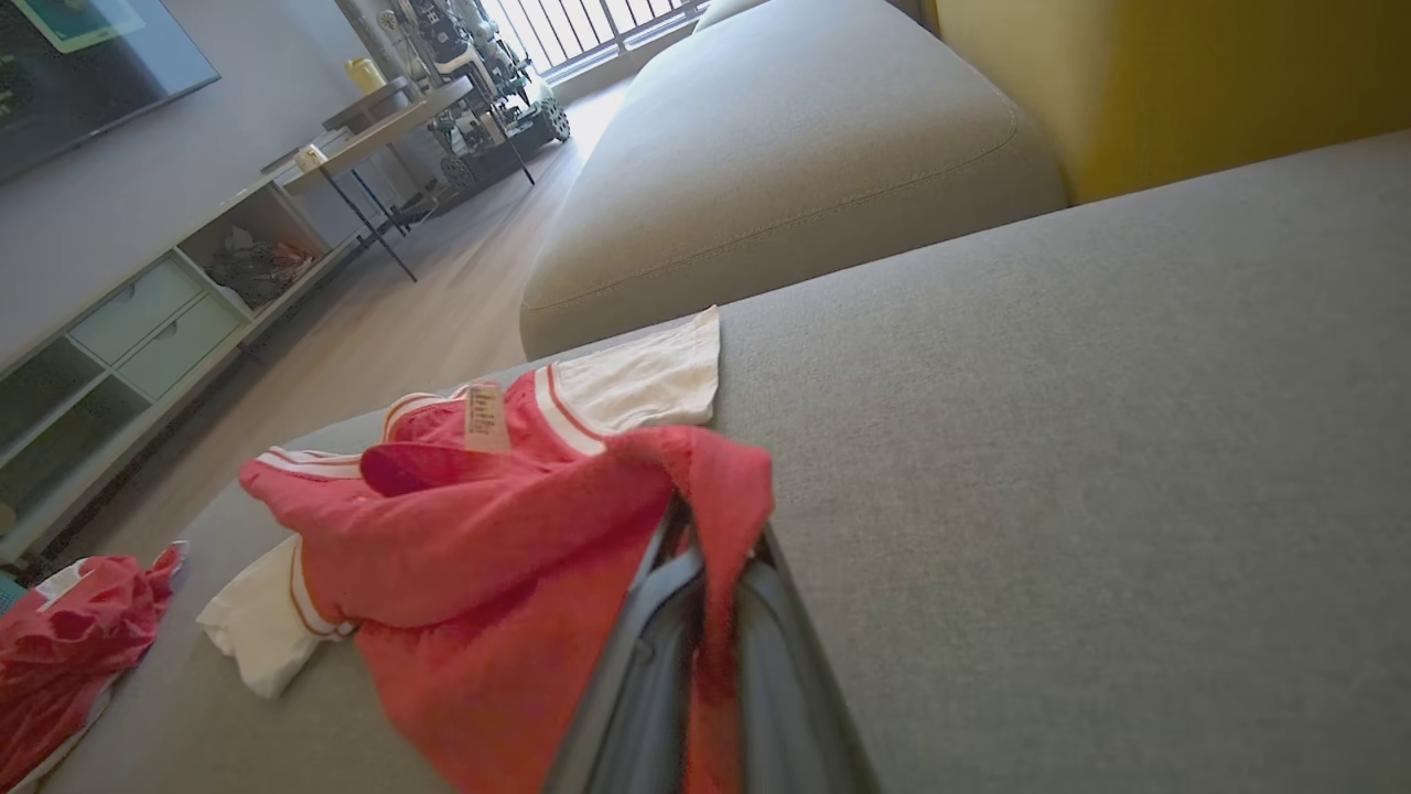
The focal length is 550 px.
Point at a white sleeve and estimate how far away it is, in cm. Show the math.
Pixel: (639, 384)
Opposite edges: (573, 413), (718, 361)
Apparent size = sqrt((718 - 573)^2 + (413 - 361)^2) = 154 px
True size: about 9.0 cm
Depth = focal length * true size / apparent size = 550 * 9.0 / 154 = 32.1 cm
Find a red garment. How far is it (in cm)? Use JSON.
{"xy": [472, 547], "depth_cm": 19.9}
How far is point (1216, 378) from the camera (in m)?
0.18
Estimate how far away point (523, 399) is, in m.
0.34
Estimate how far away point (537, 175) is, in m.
2.17
